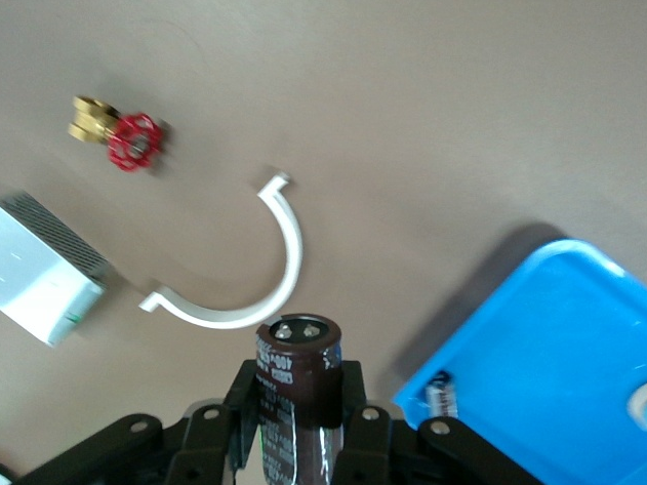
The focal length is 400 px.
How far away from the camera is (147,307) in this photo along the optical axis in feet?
1.298

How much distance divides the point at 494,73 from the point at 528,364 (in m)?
0.295

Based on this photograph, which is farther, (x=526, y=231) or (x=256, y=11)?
(x=526, y=231)

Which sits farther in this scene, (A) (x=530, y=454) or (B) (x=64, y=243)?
(A) (x=530, y=454)

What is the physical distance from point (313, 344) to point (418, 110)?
27.2 cm

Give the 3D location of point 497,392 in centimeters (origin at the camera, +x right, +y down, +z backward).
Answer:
(19.2, 16.5, -43.3)

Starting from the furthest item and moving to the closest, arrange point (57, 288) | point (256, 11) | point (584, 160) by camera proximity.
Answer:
point (57, 288) → point (584, 160) → point (256, 11)

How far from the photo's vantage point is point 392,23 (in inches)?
12.73

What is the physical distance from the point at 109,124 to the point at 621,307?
513 mm

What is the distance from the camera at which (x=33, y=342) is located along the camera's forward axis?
450 mm

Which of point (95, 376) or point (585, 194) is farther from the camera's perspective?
point (95, 376)

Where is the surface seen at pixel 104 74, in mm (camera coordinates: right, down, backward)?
(-193, -148, -350)

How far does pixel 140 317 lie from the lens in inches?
16.95

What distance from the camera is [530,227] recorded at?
372 millimetres

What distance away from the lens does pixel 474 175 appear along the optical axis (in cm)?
36.0

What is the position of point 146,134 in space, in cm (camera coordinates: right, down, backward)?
(-15.1, -9.2, -33.9)

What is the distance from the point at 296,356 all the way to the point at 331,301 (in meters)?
0.284

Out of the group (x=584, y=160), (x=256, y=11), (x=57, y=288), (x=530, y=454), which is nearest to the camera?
(x=256, y=11)

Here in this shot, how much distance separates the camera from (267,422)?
13.8 centimetres

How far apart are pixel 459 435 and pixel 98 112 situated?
37.2 cm

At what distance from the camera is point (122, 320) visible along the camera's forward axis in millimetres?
434

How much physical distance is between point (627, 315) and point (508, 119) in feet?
0.773

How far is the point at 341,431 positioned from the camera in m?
0.142
